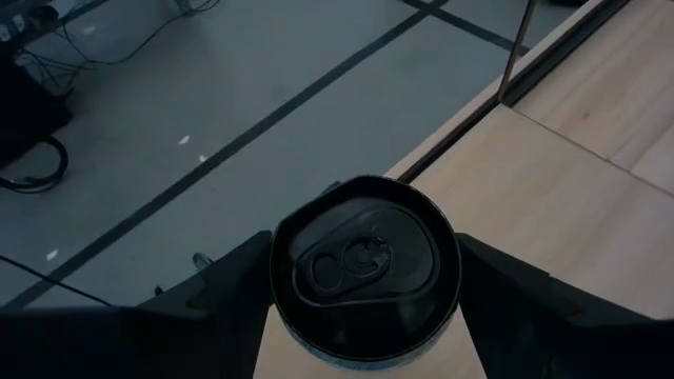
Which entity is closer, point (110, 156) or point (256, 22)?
point (110, 156)

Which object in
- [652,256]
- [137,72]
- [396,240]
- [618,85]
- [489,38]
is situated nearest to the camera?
[396,240]

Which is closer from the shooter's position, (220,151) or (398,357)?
(398,357)

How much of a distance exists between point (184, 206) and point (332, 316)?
1.48 m

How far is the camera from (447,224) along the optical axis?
9.2 cm

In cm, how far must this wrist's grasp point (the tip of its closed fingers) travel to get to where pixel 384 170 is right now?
127.7

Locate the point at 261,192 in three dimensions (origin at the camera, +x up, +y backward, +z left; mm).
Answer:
(3, -1401, 318)

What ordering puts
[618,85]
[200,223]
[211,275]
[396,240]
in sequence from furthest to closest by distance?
[200,223]
[618,85]
[396,240]
[211,275]

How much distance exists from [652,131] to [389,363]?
1.402ft

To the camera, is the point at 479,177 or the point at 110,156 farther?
the point at 110,156

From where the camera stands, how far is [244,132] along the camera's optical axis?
1.59 metres

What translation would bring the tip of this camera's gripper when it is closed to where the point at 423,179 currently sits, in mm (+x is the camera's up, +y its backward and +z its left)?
(31, -195, -65)

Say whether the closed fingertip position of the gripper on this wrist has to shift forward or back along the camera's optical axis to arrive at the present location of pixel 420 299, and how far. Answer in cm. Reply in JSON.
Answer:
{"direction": "back", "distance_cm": 2.3}

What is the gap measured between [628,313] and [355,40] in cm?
196.5

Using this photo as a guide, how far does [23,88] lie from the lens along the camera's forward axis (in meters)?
1.56

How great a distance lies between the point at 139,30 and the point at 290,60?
1.11m

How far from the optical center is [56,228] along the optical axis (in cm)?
145.0

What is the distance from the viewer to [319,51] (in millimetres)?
1827

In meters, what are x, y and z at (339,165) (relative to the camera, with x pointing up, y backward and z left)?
(0.113, -1.418, -0.002)

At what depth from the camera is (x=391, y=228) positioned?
9.5 centimetres

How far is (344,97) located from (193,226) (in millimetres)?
889

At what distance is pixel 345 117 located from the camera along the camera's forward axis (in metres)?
1.55

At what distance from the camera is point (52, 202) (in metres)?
1.52

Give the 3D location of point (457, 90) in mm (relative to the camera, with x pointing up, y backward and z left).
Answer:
(468, -1544, -538)

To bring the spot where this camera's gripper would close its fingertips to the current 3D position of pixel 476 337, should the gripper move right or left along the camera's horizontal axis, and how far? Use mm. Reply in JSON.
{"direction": "right", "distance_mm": 26}

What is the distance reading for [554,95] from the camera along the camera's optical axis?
0.40 meters

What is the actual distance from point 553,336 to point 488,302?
21mm
